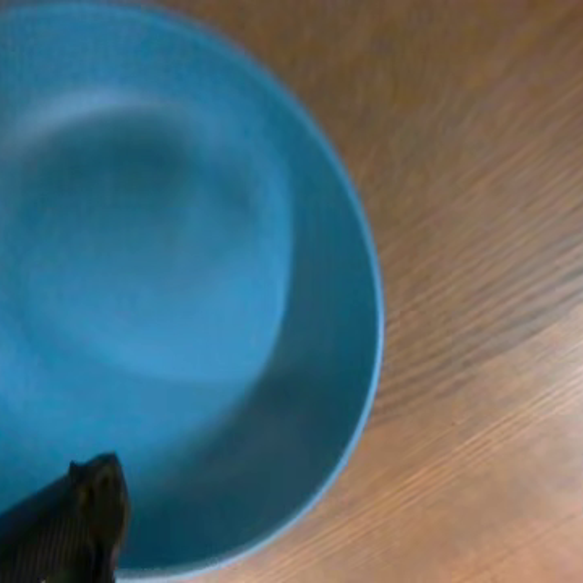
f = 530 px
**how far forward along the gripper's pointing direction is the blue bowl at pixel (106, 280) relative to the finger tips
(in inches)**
5.3in

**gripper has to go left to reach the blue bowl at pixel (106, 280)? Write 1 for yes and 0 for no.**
1

